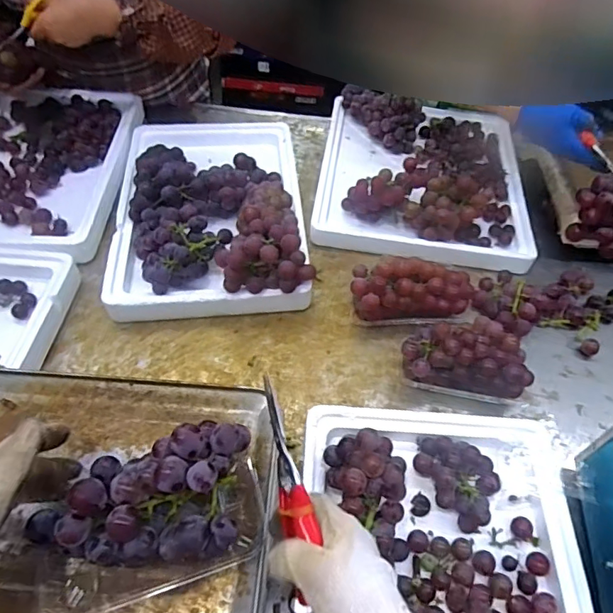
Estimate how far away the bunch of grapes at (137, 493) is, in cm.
42.2
